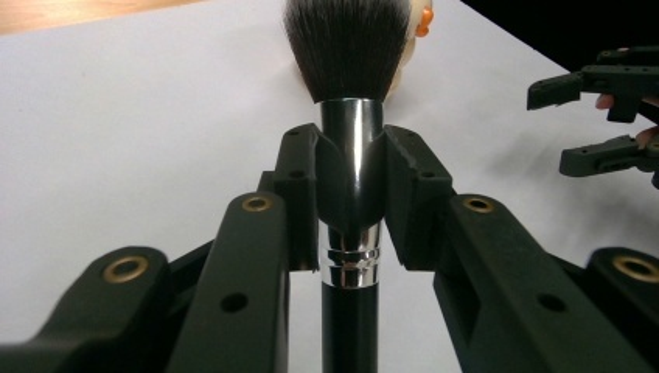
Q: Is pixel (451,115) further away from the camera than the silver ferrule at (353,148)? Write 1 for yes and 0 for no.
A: 1
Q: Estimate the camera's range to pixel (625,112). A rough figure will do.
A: 11 inches.
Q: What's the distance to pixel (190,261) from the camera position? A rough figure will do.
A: 3 inches.
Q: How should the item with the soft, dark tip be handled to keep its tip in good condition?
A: It should be held by its handle or metal collar, without crushing the bristles.
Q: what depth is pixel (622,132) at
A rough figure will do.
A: 16 inches.
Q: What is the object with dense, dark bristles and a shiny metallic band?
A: A makeup brush.
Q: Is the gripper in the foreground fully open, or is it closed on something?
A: It is closed on an object.
